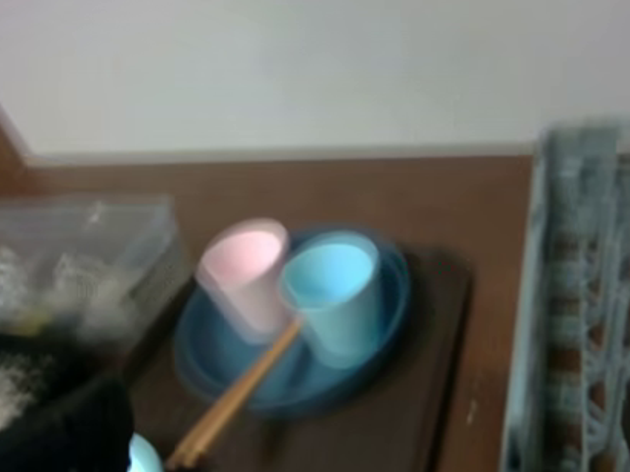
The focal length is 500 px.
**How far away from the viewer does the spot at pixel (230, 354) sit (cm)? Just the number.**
45.8

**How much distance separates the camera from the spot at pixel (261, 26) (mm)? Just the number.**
672

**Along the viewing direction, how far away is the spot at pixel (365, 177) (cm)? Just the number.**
65.5

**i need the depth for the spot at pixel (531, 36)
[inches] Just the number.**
21.1

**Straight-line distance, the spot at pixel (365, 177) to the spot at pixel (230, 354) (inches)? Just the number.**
12.0

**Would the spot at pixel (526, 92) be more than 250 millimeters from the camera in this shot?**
Yes.

